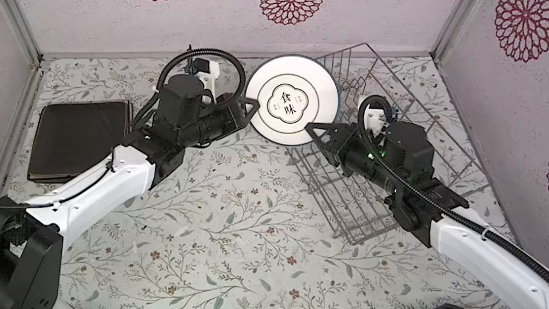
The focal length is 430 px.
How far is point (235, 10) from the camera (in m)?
1.172
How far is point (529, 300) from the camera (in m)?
0.461
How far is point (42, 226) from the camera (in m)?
0.464
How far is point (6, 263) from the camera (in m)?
0.467
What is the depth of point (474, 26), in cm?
113.7
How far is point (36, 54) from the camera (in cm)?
124.6
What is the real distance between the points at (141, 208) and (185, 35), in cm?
51.6
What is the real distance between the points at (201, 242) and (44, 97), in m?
0.582
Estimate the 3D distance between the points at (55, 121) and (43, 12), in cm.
32.4
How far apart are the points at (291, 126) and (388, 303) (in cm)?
39.0
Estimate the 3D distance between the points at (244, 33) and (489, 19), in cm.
62.4
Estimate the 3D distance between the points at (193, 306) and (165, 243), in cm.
13.9
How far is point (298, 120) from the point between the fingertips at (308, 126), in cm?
2.1
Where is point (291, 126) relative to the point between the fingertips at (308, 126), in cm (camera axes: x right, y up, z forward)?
-2.9, -0.1, 0.5
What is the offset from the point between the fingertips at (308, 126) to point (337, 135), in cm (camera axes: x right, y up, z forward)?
3.8, -1.1, -6.2
